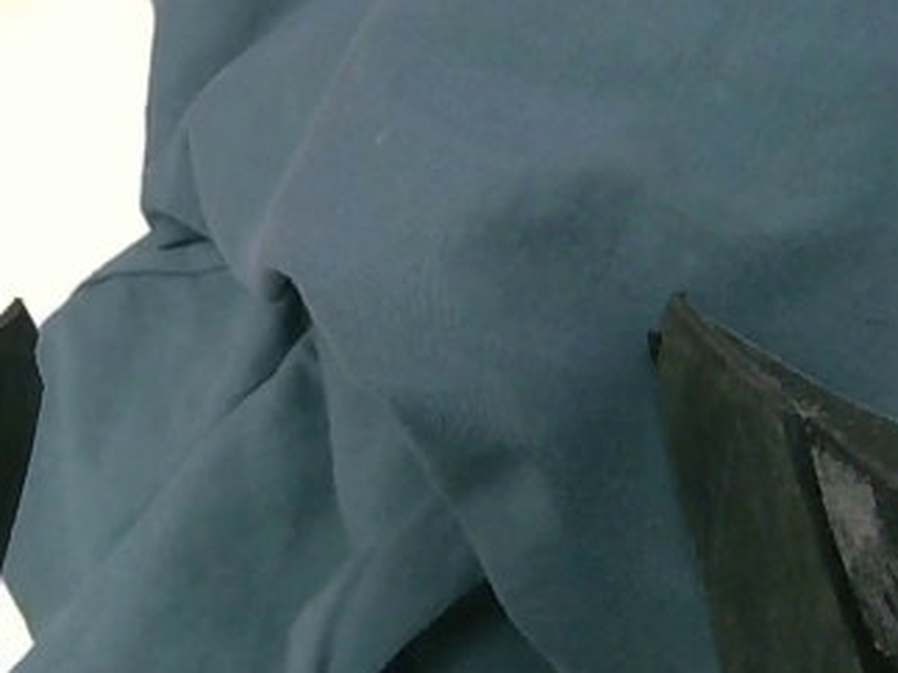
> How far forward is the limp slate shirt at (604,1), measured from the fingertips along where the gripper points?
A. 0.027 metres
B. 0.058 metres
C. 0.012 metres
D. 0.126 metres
B
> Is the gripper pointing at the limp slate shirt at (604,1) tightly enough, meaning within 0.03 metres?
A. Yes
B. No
B
